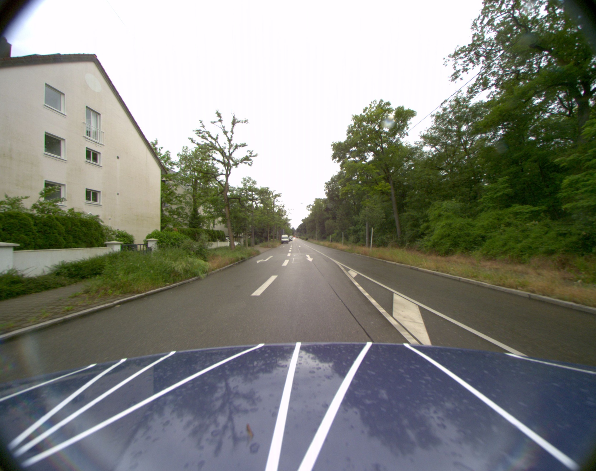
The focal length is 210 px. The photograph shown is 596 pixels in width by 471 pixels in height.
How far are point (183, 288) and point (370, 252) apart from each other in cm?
1345

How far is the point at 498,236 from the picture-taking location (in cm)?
1261

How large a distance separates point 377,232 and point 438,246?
18.3 meters

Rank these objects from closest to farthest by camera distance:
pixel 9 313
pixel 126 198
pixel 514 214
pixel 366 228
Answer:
pixel 9 313 → pixel 514 214 → pixel 126 198 → pixel 366 228

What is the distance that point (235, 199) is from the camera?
55.9ft

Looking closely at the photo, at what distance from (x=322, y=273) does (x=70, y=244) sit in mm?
10267

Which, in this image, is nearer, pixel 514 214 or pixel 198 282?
pixel 198 282

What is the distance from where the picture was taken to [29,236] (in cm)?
705

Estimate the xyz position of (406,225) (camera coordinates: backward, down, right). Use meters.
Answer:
(-25.25, -1.50, 13.00)

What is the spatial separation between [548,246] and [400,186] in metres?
25.1

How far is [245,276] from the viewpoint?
30.8ft

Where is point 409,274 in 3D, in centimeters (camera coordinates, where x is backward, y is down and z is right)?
(-947, 168, 501)

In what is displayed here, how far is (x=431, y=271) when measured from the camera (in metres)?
9.59

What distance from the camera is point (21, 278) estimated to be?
653cm

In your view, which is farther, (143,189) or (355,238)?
(355,238)

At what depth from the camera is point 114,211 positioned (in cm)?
1519

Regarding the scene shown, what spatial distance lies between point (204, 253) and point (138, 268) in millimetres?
4317

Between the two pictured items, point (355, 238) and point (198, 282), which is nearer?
point (198, 282)

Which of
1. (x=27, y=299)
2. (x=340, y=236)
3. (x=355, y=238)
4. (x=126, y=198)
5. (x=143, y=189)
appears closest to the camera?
(x=27, y=299)

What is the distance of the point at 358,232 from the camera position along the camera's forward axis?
4207 centimetres

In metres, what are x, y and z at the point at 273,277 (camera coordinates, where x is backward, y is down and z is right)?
(-8.85, 1.69, -1.07)

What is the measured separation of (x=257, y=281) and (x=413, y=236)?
61.7 ft

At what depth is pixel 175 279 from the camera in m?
7.36
